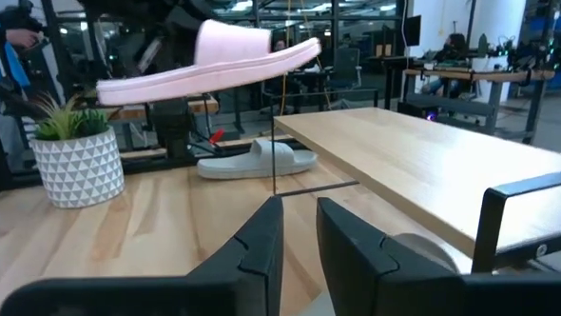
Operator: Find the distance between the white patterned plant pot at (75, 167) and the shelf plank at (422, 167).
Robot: Approximately 21.4 inches
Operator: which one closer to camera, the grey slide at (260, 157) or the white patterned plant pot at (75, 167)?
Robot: The white patterned plant pot
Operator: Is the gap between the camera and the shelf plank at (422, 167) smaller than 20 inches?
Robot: Yes
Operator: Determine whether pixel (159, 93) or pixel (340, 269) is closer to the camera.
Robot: Pixel (340, 269)
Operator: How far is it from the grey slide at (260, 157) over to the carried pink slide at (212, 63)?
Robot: Approximately 14.5 inches
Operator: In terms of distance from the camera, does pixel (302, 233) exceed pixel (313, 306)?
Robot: Yes
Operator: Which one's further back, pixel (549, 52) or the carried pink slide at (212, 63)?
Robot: Pixel (549, 52)
